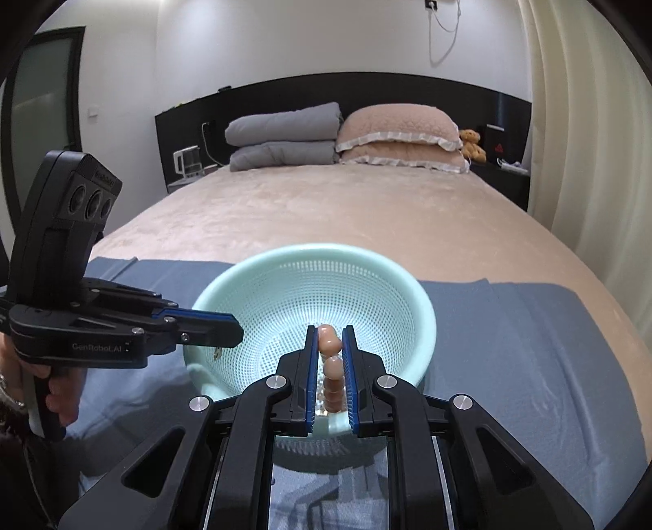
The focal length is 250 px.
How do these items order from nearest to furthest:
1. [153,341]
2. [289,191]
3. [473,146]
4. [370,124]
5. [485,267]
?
[153,341]
[485,267]
[289,191]
[370,124]
[473,146]

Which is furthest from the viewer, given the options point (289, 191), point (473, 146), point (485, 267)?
point (473, 146)

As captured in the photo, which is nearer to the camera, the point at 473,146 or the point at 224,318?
the point at 224,318

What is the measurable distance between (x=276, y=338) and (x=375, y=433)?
215 millimetres

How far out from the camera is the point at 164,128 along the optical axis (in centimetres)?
158.8

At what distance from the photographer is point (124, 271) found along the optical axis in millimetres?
403

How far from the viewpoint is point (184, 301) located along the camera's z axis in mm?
318

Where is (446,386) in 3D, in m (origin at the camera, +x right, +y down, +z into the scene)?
(0.114, 0.108, 0.197)

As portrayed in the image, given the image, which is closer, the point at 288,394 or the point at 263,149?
the point at 288,394

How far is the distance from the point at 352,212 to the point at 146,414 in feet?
1.79

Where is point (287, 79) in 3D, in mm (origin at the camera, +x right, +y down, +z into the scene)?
(-255, -1290, 1303)

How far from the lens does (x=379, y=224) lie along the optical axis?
508 millimetres

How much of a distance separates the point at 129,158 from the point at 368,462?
2312 millimetres

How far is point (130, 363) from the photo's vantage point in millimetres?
77

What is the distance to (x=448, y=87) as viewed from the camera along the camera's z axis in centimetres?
113.9

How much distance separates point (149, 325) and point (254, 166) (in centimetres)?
129.3

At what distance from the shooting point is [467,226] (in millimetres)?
497

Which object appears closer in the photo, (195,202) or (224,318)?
(224,318)

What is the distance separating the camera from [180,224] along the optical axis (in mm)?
599

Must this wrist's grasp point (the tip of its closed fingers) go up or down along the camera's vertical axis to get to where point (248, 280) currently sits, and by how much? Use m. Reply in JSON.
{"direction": "up", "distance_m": 0.027}

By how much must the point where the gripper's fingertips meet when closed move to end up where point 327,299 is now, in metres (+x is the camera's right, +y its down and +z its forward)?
(0.002, -0.004, 0.156)

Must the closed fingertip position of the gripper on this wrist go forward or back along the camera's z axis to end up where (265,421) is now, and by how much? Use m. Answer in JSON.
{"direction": "back", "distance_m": 0.070}

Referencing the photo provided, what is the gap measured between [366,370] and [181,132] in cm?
227.3

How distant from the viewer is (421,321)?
17.9 centimetres

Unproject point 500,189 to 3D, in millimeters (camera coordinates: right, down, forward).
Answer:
(1044, -488, 1161)

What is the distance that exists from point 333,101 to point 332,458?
1718mm

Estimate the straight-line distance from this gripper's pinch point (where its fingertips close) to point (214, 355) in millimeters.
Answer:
122
